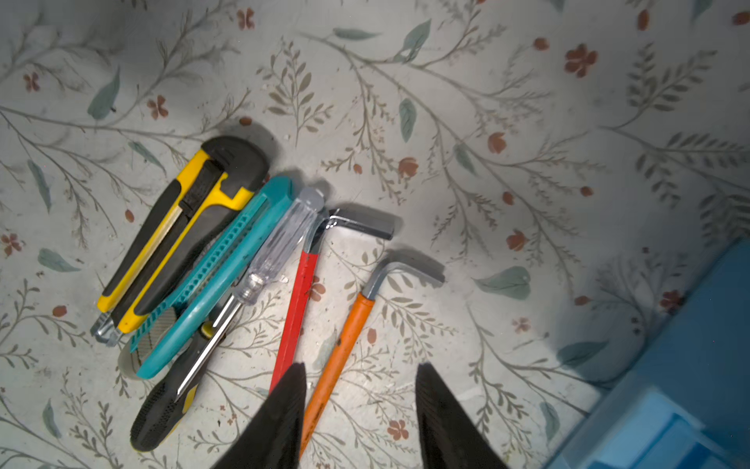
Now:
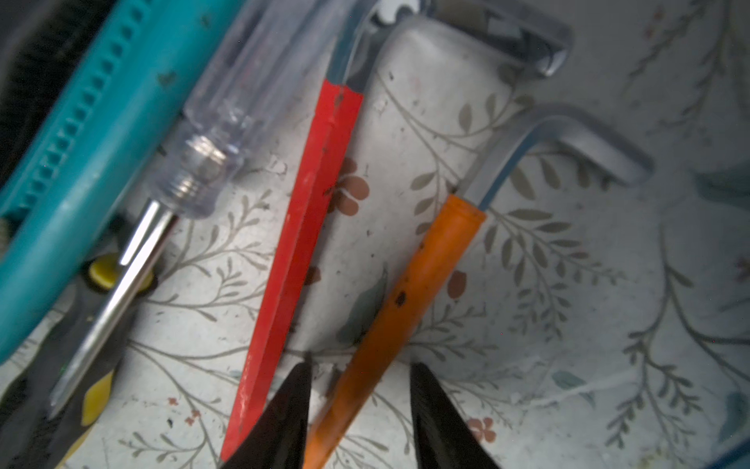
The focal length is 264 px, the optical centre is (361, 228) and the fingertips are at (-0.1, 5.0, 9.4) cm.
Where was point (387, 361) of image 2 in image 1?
[336, 379]
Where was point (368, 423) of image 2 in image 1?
[331, 423]
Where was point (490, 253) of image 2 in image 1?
[385, 319]
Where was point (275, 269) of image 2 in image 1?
[286, 326]
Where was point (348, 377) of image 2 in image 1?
[317, 387]
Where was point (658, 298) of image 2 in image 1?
[478, 343]
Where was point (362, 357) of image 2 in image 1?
[323, 375]
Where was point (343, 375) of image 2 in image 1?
[316, 388]
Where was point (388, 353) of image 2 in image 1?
[336, 374]
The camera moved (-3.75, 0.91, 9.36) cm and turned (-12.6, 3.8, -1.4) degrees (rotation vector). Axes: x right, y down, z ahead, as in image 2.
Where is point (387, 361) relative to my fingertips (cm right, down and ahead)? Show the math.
Same point in image 1: (336, 379)
Lens distortion: small
With the camera's turn undone = (336, 379) rotated by (12.6, -3.8, 1.4) degrees = (319, 310)
Disparity in x = 319 - 387 = -68 px
Pixels from centre = 319 - 361 = -42 px
Depth = (focal length × move right - pixels from centre × move ahead) / disparity = (264 × (-3.75) - (-42) × 9.36) / (-68) = (-990 - (-393.12)) / (-68) = -596.88 / (-68) = 8.8 cm
Right of the camera ≈ 0.9 cm
Down from the camera ≈ 4.1 cm
From the fingertips = (right, down, depth) - fingertips = (0.9, 4.1, 8.8) - (-0.1, 5.0, 9.4) = (1.0, -0.9, -0.6) cm
Is that point where the fingertips would close? maybe
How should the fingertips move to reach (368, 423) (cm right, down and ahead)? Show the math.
Same point in image 1: (331, 423)
Lens distortion: small
With the camera's turn undone = (331, 423) rotated by (12.6, -3.8, 1.4) degrees = (314, 345)
Disparity in y = 345 - 423 = -78 px
Pixels from centre = 345 - 228 = 117 px
Depth = (focal length × move down - pixels from centre × move ahead) / disparity = (264 × 0.91 - 117 × 9.36) / (-78) = (240.24 - 1095.12) / (-78) = -854.88 / (-78) = 11.0 cm
Right of the camera ≈ 0.3 cm
Down from the camera ≈ 7.6 cm
From the fingertips = (right, down, depth) - fingertips = (0.3, 7.6, 11.0) - (-0.1, 5.0, 9.4) = (0.4, 2.6, 1.6) cm
Is that point where the fingertips would close? no
